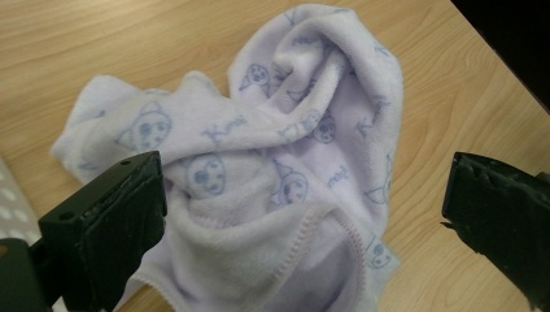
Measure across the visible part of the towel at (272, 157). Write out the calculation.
Real size ~ 21.1 cm
Opposite edges: (56, 157), (393, 157)
Size in pixels = 393 - 56 = 337 px
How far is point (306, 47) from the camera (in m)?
0.18
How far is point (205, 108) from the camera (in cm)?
13.0
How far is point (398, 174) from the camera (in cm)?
25.3
